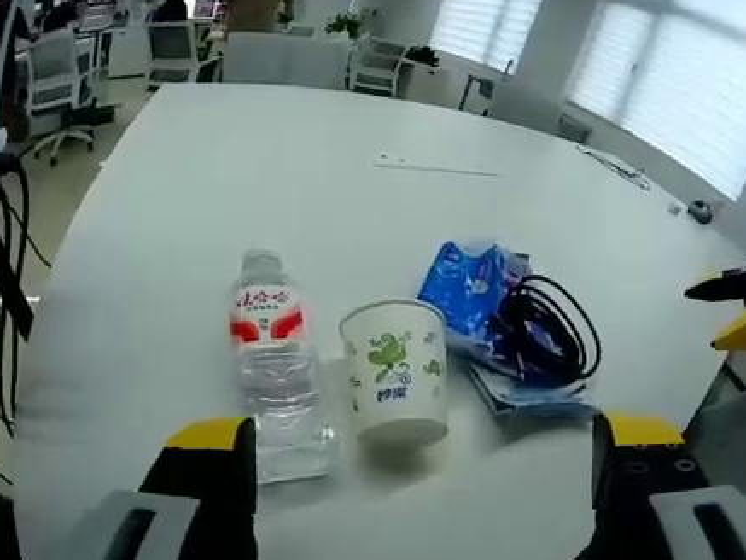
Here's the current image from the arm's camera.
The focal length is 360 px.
Q1. Let's figure out how wide the white paper cup is. Give it in centimeters.
A1. Roughly 5.8 centimetres.

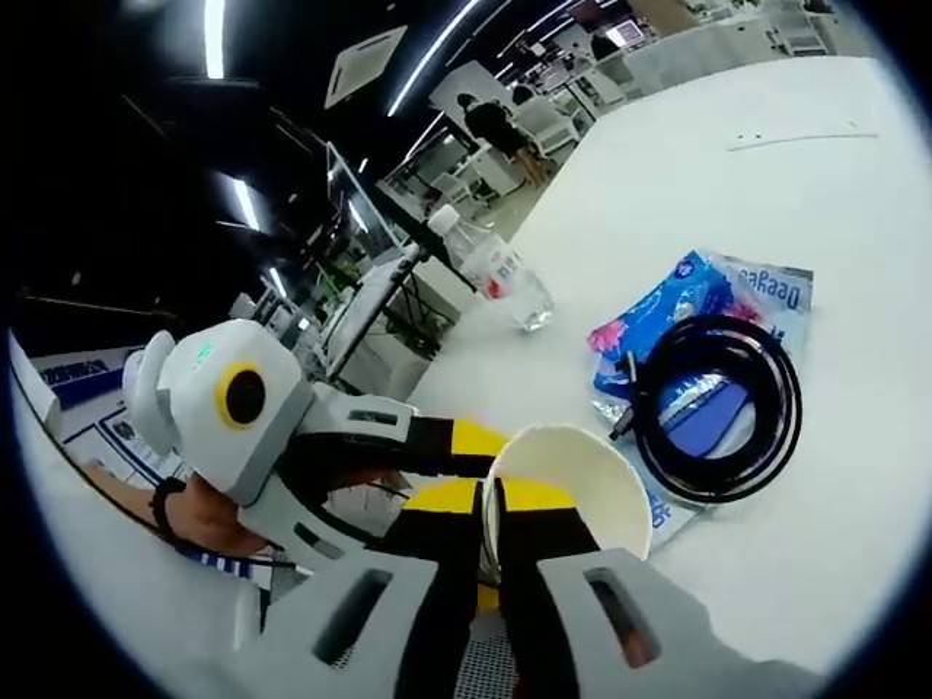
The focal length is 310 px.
Q2. Let's figure out how wide the bottle is. Give it in centimeters.
A2. Roughly 5.5 centimetres.

